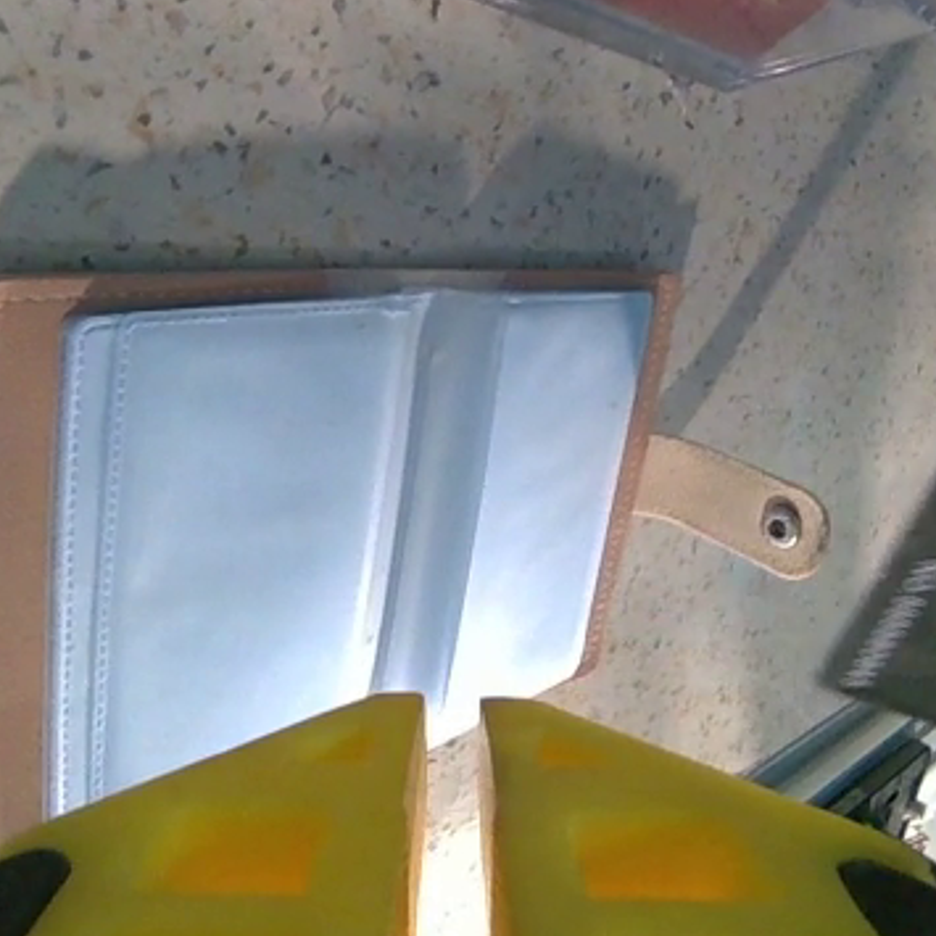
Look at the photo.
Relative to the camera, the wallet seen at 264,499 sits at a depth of 16.4 cm.
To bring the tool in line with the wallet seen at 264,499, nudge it left.
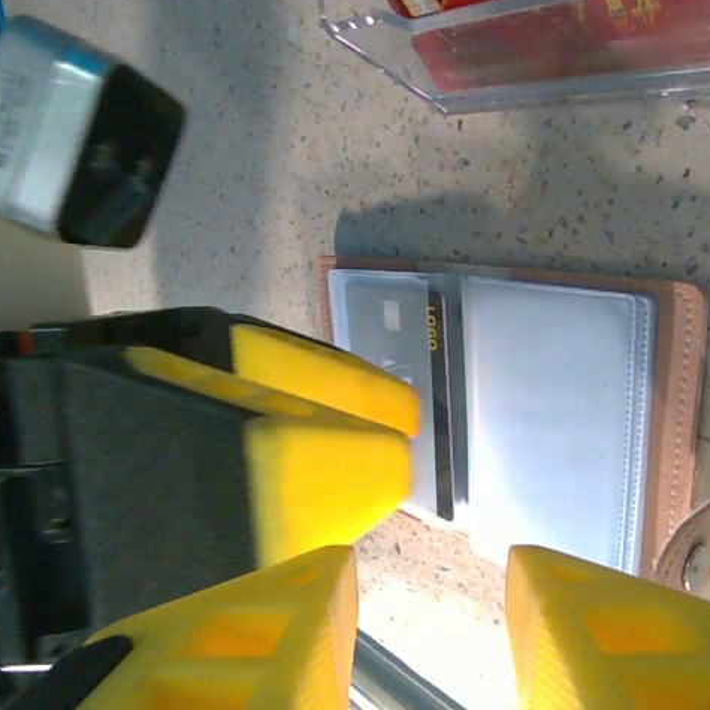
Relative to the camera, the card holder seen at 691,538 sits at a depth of 11.9 cm.
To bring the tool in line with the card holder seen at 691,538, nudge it right.
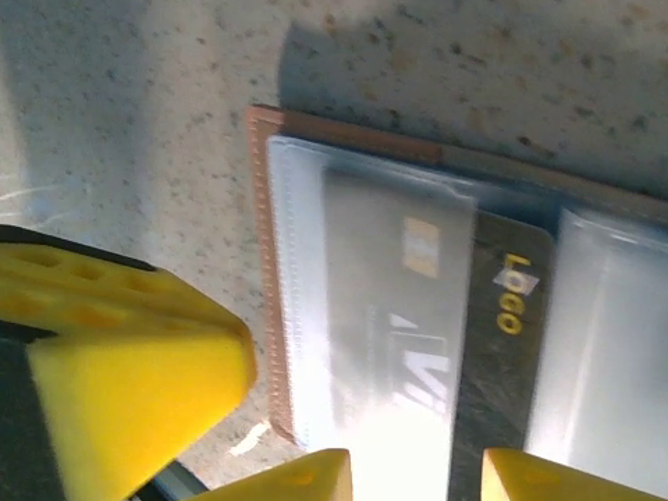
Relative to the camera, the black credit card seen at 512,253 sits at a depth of 9.1 cm.
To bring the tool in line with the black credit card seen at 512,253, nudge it right.
